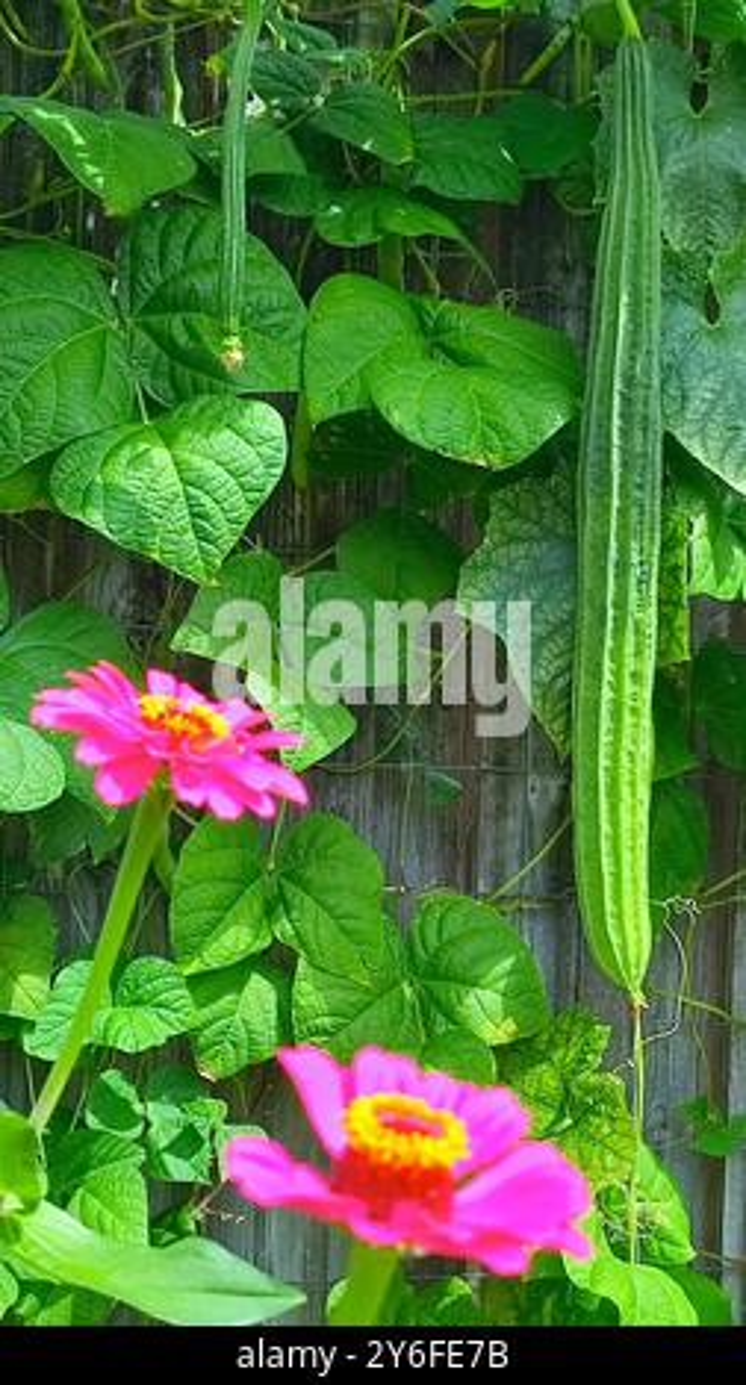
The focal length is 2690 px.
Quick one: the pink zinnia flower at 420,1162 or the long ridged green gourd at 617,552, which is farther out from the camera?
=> The long ridged green gourd
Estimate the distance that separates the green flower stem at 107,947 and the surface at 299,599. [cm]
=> 49.5 cm
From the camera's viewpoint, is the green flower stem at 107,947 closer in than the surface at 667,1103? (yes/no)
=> Yes
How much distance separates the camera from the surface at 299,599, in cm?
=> 124.7 cm
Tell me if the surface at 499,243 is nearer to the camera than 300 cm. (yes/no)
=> Yes
